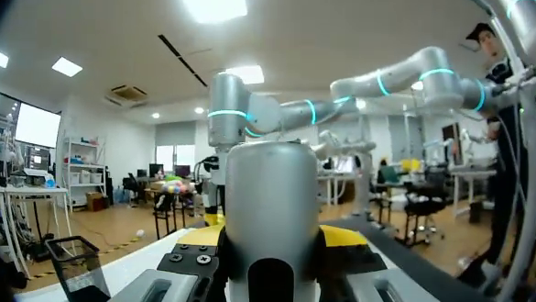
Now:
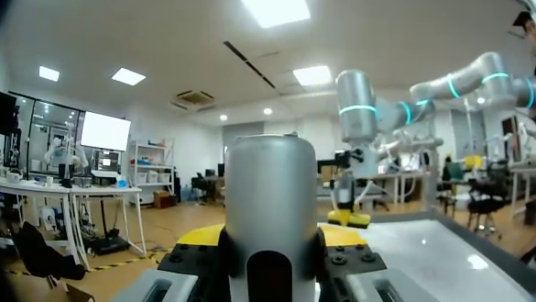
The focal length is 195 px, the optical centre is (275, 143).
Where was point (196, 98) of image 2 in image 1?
[129, 94]
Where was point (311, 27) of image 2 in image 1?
[246, 25]
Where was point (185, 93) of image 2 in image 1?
[119, 87]
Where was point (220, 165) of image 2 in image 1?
[151, 165]
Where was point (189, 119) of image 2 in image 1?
[122, 116]
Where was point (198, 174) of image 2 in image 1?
[129, 175]
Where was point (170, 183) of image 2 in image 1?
[102, 183]
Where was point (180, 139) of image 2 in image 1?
[112, 137]
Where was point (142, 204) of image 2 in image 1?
[75, 206]
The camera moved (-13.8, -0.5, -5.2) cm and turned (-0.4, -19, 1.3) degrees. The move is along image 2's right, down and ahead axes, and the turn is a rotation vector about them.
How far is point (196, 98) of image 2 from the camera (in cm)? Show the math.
Match in image 1: (129, 94)
Lens distortion: too large to triangulate
Depth by eye ≈ 420.8 cm
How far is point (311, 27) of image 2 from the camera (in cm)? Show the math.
Match in image 1: (246, 25)
Lens distortion: too large to triangulate
Depth by eye ≈ 208.2 cm
